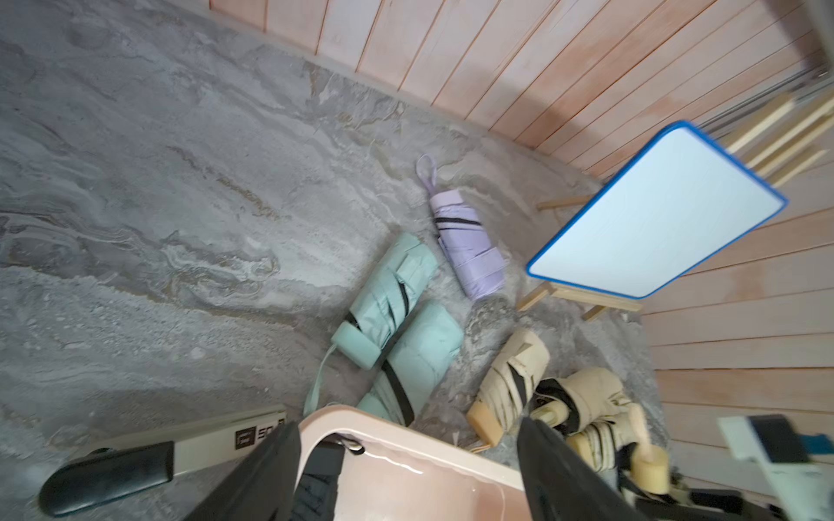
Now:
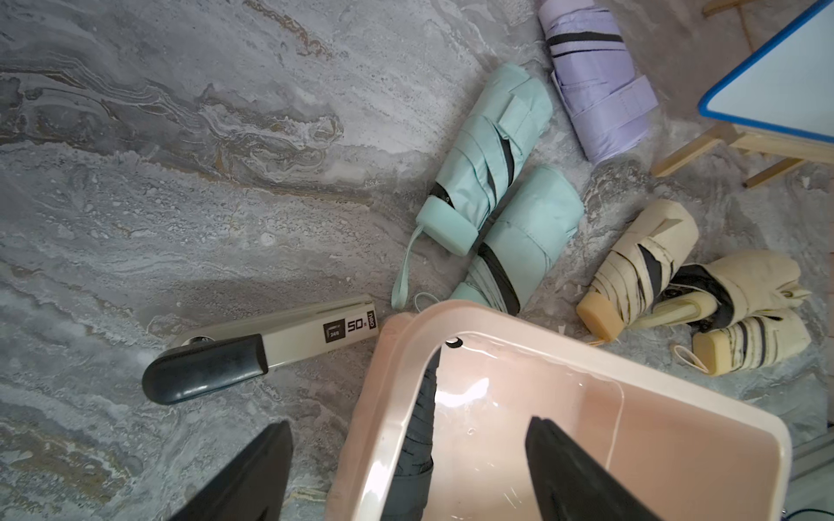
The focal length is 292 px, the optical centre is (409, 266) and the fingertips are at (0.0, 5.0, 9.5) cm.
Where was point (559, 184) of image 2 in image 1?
[442, 315]
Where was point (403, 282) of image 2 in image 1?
[315, 393]
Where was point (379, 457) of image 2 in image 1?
out of view
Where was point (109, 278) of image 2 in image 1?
[26, 388]
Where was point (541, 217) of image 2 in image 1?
[429, 340]
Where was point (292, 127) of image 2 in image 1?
[238, 264]
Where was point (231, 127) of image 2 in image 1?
[186, 262]
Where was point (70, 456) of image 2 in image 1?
out of view
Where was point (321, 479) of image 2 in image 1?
out of view
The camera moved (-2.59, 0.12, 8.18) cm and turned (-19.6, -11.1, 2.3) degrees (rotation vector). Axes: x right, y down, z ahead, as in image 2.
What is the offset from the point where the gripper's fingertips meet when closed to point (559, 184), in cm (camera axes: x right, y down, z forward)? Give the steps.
In image 1: (442, 315)
Lens distortion: small
With the camera's turn undone = (442, 315) rotated by (19.6, 11.1, -2.3) degrees = (502, 211)
Parallax in x = 502 - 559 = -57 px
Pixels from centre = 502 - 409 = 93 px
Depth = (focal length * move right - pixels from centre * move ahead) / parallax = (292 * (-2.59) - 93 * 8.18) / (-57) = (-756.28 - 760.74) / (-57) = -1517.02 / (-57) = 26.6 cm
Right of the camera ~ 13.7 cm
Down from the camera ~ -7.1 cm
From the fingertips = (right, down, depth) - fingertips = (13.7, -7.1, 26.6) - (0.0, 5.0, 9.5) = (13.7, -12.1, 17.1) cm
Between the fingers? no
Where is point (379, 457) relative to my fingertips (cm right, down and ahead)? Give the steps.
In image 1: out of view, so can't triangulate
Depth by eye ~ 11.6 cm
Right of the camera ~ -1.2 cm
Down from the camera ~ 7.1 cm
From the fingertips = (right, down, depth) - fingertips = (-1.2, 7.1, 11.6) - (0.0, 5.0, 9.5) = (-1.2, 2.1, 2.1) cm
Between the fingers? no
